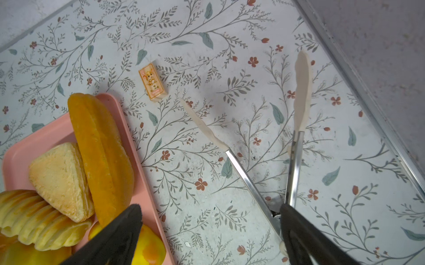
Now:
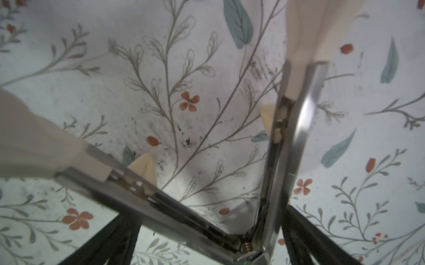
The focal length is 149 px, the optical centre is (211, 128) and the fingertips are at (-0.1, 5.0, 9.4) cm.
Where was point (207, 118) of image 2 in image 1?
[263, 149]
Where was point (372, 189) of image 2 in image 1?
[361, 207]
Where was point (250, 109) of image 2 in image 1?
[283, 148]
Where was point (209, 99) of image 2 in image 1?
[265, 141]
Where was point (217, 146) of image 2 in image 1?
[267, 162]
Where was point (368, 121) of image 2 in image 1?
[347, 163]
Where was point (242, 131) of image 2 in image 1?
[278, 157]
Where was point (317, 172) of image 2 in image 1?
[320, 187]
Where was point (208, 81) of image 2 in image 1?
[265, 135]
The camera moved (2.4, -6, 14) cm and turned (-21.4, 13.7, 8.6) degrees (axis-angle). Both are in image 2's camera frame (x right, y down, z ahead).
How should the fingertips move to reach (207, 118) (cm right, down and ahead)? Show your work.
Match in image 1: (263, 149)
Lens distortion: small, but non-square pixels can throw off triangulation
Estimated depth ≈ 9.3 cm
Right of the camera = (x − centre x) × depth / focal length = (207 − 211) × 9.3 / 149 = -0.2 cm
Down from the camera = (y − centre y) × depth / focal length = (118 − 128) × 9.3 / 149 = -0.6 cm
From the fingertips = (right, down, depth) − fingertips = (-0.2, -0.6, 9.3) − (-0.1, 5.0, 9.4) = (-0.1, -5.6, -0.1) cm
Would closing now pinch that exact spot? no
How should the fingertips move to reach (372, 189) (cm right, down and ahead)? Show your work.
Match in image 1: (361, 207)
Lens distortion: small
With the camera's turn undone = (361, 207) rotated by (21.4, -13.7, -8.6) degrees = (298, 123)
Parallax in x = 298 − 372 = -74 px
Pixels from centre = 298 − 211 = 87 px
Depth = (focal length × move right − pixels from centre × move ahead) / parallax = (149 × 2.4 − 87 × 14) / (-74) = (357.6 − 1218) / (-74) = -860.4 / (-74) = 11.6 cm
Right of the camera ≈ 12.6 cm
Down from the camera ≈ 4.4 cm
From the fingertips = (right, down, depth) − fingertips = (12.6, 4.4, 11.6) − (-0.1, 5.0, 9.4) = (12.7, -0.6, 2.2) cm
Would closing now pinch that exact spot? no
